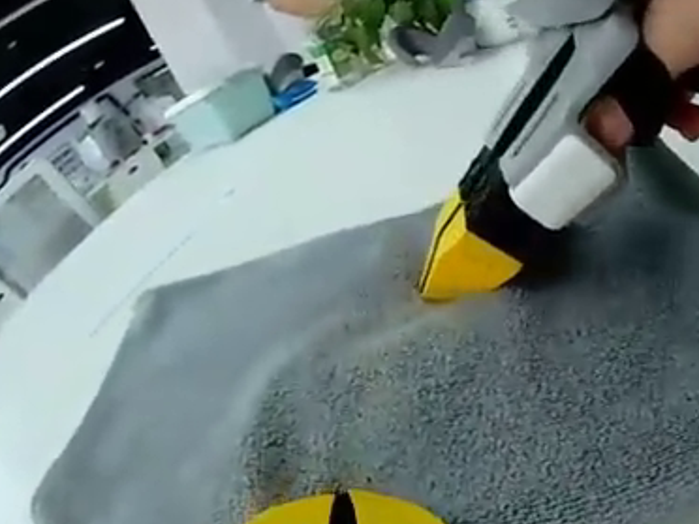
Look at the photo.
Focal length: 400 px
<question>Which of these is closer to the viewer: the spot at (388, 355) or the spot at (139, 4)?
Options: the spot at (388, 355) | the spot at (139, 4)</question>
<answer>the spot at (388, 355)</answer>
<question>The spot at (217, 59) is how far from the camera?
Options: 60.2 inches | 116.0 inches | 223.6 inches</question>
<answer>116.0 inches</answer>
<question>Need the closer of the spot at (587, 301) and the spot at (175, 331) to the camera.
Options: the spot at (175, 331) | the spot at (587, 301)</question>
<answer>the spot at (587, 301)</answer>
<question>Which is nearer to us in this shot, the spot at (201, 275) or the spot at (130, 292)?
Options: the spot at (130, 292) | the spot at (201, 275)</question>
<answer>the spot at (201, 275)</answer>
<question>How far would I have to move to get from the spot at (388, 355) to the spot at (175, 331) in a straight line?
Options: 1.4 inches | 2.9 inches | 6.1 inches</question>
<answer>6.1 inches</answer>
